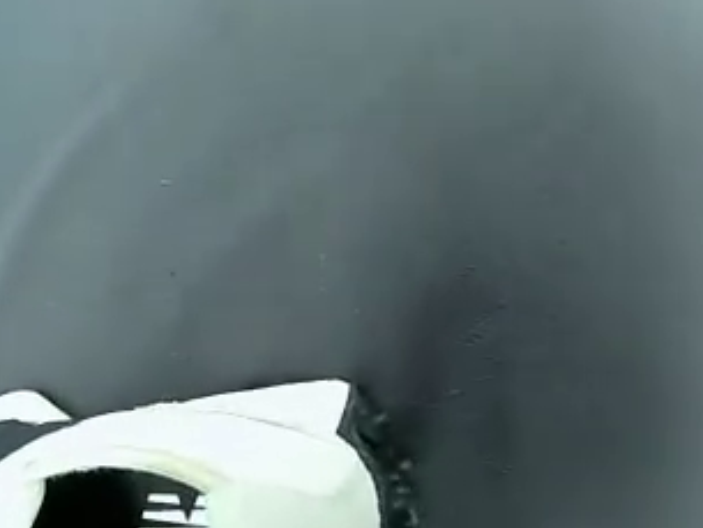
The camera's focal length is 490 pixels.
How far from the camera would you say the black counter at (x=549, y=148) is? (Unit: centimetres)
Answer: 19.5 centimetres.
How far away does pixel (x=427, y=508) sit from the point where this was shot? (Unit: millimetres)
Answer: 166 millimetres.
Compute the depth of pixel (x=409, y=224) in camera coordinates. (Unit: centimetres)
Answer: 19.3 centimetres.
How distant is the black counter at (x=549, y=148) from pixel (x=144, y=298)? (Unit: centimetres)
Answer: 18.6 centimetres.
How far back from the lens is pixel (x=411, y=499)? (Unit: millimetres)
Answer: 166 millimetres.
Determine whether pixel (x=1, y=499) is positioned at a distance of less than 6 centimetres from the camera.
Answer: No.
